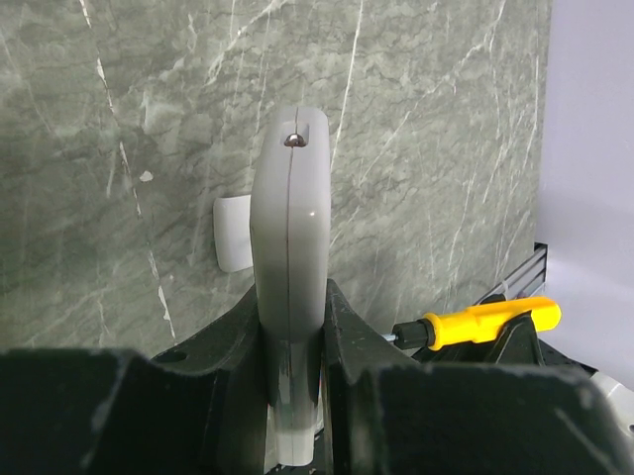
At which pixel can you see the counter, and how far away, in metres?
(446, 119), 0.403 metres

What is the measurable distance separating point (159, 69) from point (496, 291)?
53.4cm

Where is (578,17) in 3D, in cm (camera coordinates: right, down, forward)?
(37.0, -31.5, 54.2)

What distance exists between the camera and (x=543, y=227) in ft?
2.20

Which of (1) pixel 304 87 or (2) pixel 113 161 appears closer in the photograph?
(2) pixel 113 161

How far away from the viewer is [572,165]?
605 millimetres

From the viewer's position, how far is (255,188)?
8.2 cm

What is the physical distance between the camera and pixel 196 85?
22.3cm

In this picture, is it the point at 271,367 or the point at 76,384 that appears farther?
the point at 271,367

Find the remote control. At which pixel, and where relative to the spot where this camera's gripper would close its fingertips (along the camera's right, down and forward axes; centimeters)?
[289,228], offset (0.1, -2.0, -7.1)

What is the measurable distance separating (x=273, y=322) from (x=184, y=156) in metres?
0.16

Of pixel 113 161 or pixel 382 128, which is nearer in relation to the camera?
pixel 113 161

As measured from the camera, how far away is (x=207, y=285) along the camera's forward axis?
0.824ft

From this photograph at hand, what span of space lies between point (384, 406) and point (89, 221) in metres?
0.21

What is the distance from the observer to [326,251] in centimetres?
8.6

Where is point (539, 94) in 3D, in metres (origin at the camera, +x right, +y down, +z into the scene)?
(0.322, -0.210, 0.553)

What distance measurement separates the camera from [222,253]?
250 mm

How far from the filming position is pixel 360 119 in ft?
1.04

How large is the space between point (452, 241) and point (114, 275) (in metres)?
0.36
